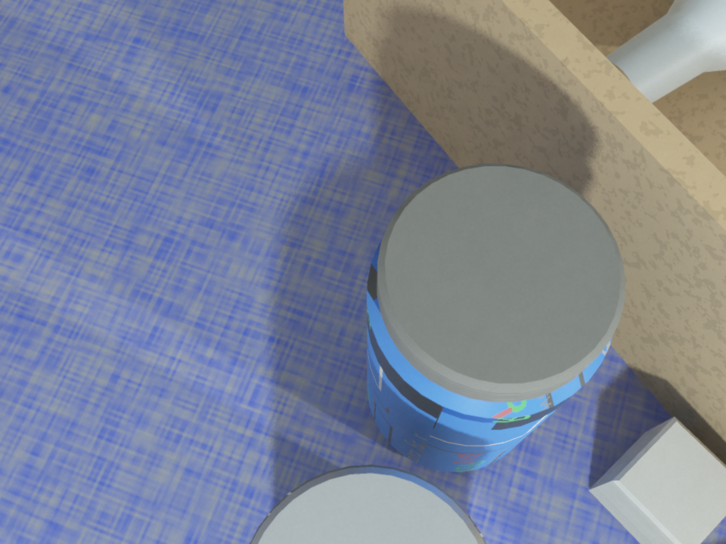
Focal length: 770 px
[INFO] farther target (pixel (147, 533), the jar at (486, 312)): pixel (147, 533)
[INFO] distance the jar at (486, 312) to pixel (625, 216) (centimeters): 10.1
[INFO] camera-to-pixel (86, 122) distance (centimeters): 38.8
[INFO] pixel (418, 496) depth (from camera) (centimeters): 20.8
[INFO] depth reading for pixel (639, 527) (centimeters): 29.7
